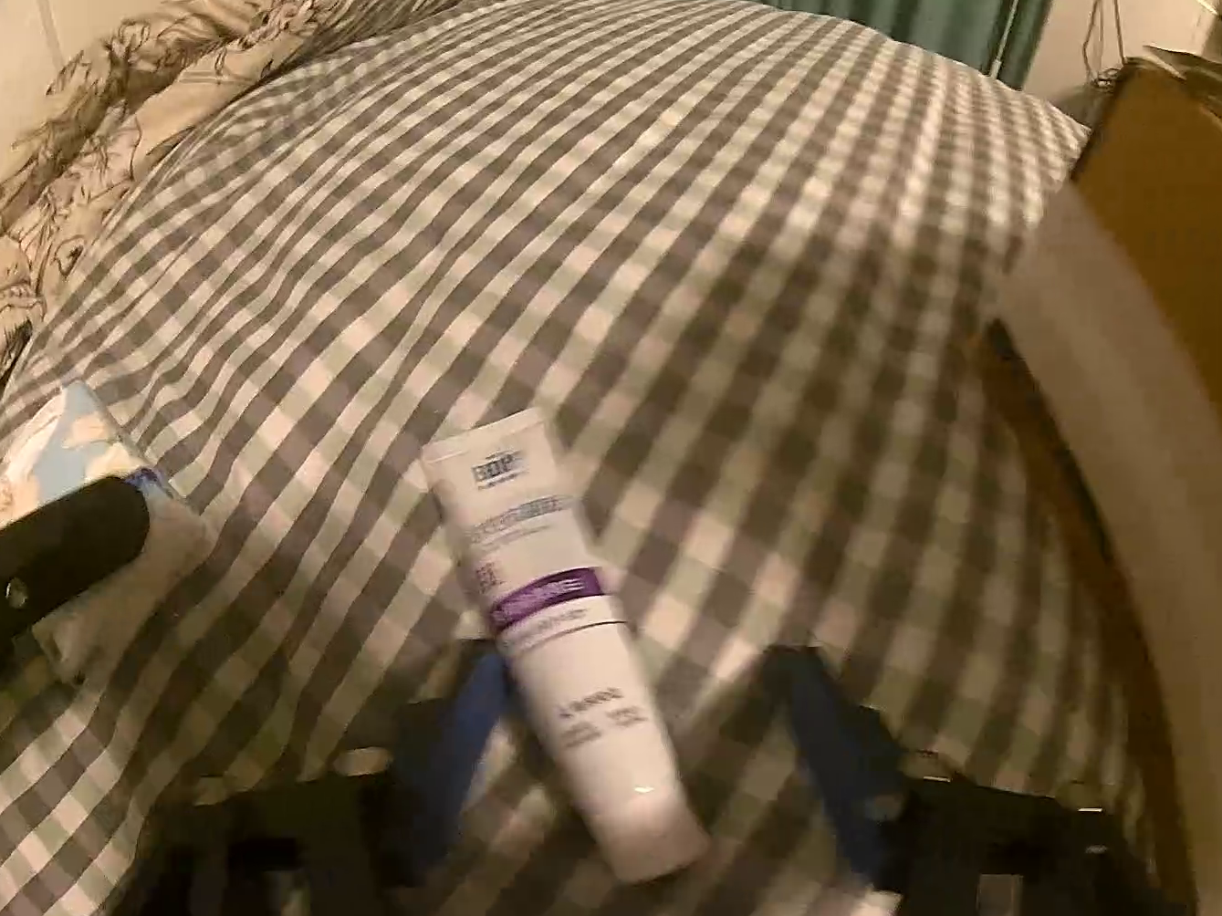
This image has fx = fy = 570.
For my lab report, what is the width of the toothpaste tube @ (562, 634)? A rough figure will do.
1 in.
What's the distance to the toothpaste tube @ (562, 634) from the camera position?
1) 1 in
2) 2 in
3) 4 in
3) 4 in
